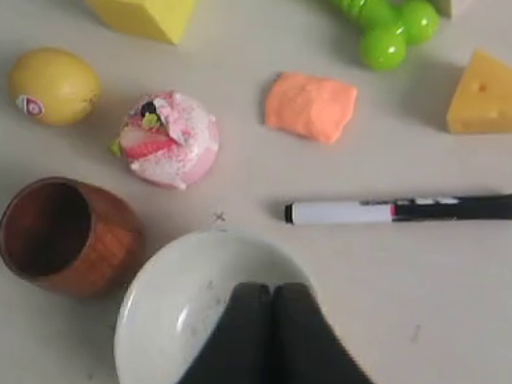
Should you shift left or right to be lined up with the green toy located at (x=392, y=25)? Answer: right
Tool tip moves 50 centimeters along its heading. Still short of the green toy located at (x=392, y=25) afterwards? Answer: no
